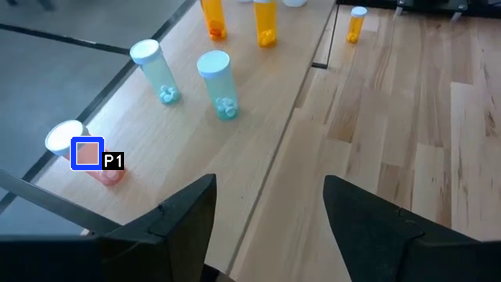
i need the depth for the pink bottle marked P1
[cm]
18.2 centimeters

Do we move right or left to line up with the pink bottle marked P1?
left

